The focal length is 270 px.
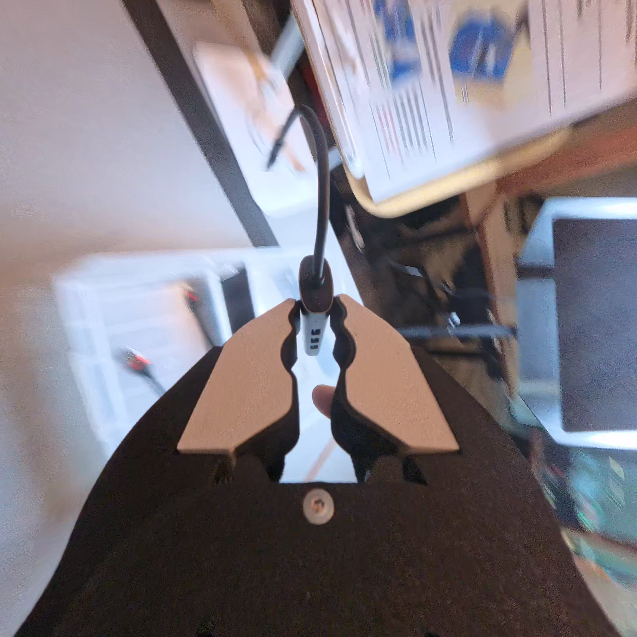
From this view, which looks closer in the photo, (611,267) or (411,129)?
(611,267)

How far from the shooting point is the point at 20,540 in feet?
0.729

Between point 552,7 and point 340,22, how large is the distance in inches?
7.55

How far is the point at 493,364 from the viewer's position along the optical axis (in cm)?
175.5

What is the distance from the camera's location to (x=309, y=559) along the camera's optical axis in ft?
0.142

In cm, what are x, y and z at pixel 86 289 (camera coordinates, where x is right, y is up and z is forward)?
(-22.7, 2.8, 26.2)

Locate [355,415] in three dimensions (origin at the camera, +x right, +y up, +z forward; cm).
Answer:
(1.0, -2.5, 7.0)

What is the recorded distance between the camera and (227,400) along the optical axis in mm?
75

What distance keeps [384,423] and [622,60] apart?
1.330 feet

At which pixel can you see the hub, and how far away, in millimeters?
(313, 322), 130 millimeters

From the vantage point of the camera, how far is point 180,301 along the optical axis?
1.057 ft

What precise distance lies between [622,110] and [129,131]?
265.8 centimetres

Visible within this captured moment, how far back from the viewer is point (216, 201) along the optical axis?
1.192 ft

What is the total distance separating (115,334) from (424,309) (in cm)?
254.4

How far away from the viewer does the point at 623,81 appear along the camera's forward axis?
9.72 inches

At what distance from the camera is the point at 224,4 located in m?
0.388

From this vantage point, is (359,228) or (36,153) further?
(359,228)

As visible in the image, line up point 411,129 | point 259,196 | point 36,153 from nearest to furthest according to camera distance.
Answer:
point 36,153 → point 411,129 → point 259,196
